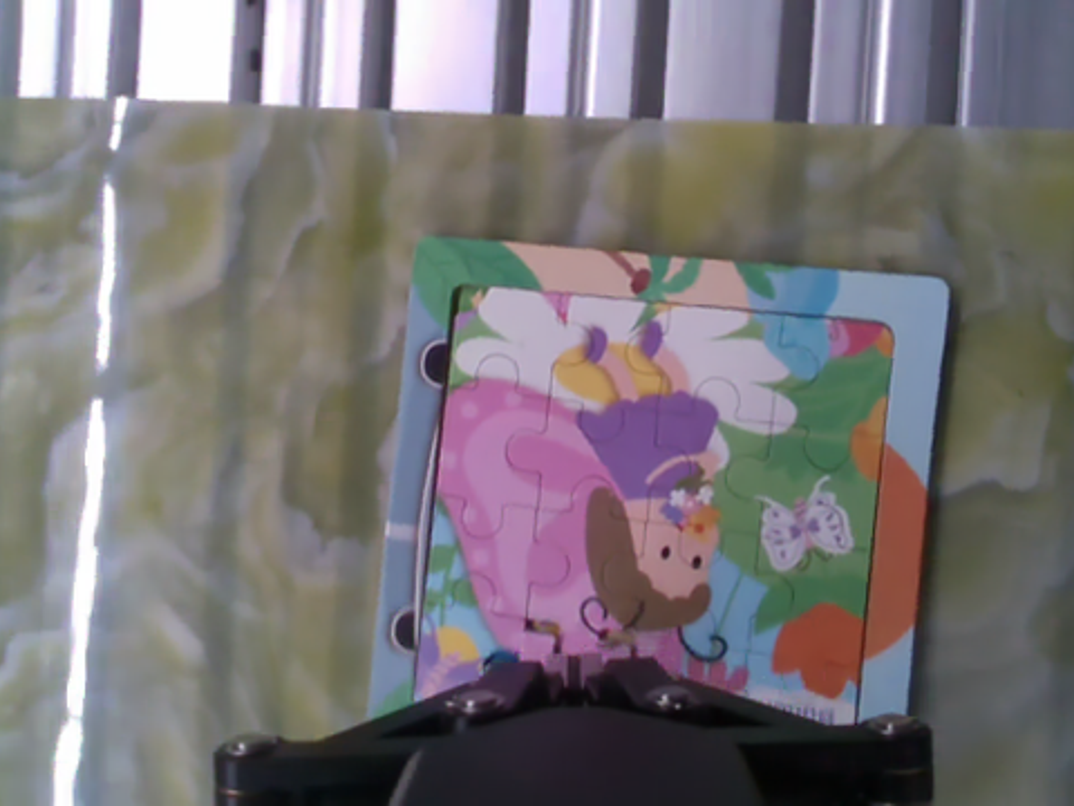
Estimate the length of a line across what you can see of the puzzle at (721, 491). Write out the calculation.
Actual size: about 14.1 cm
Edges: (416, 467), (922, 508)
Apparent size = sqrt((922 - 416)^2 + (508 - 467)^2) = 508 px
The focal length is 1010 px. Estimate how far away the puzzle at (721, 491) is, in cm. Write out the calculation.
Depth = focal length * actual size / apparent size = 1010 * 14.1 / 508 = 28.0 cm
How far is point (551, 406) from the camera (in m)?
0.284
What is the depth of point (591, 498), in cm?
28.3
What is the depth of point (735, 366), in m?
0.278
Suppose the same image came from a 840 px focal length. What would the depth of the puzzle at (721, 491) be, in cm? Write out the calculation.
Depth = focal length * actual size / apparent size = 840 * 14.1 / 508 = 23.3 cm
